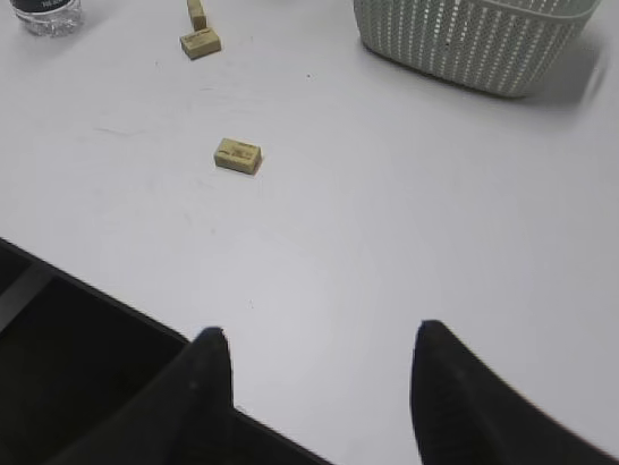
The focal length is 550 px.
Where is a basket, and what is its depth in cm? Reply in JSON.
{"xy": [493, 45], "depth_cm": 44.9}
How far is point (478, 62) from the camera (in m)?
0.47
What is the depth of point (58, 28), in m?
0.52
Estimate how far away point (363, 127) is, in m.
0.47
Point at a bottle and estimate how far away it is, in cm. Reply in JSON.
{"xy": [52, 22], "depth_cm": 51.2}
